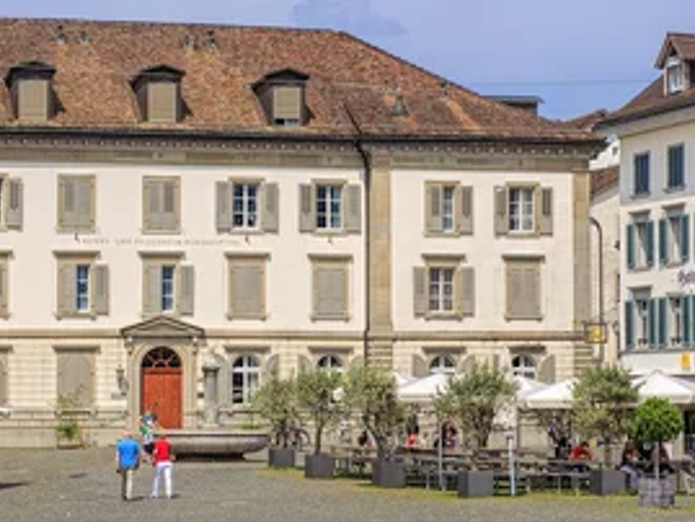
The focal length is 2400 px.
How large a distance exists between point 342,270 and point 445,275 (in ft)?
10.7

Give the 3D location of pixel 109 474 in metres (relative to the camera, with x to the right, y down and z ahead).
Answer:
(-5.51, 4.94, 55.72)

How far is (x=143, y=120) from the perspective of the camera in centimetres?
7333

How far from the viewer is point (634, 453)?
46.4 m

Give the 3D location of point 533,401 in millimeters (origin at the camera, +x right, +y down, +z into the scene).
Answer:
(3774, 2857, 48679)

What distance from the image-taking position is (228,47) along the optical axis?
77.3 metres

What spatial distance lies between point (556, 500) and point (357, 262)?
3189 centimetres

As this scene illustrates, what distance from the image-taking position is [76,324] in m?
72.3

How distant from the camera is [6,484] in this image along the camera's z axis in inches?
2068

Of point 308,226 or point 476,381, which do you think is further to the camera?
point 308,226

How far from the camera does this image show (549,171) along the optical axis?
75.3 m

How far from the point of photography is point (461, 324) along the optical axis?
74489 millimetres

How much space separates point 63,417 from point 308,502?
30.7 m

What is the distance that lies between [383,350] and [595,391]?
2919cm

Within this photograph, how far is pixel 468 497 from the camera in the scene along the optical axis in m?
43.5

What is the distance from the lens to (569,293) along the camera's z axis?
7501 centimetres

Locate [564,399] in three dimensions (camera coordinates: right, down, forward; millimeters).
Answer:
(4378, 2788, 48388)

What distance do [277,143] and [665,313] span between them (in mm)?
13650

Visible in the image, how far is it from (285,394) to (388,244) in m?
17.5

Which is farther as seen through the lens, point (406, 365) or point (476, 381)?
point (406, 365)

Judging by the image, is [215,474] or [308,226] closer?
[215,474]
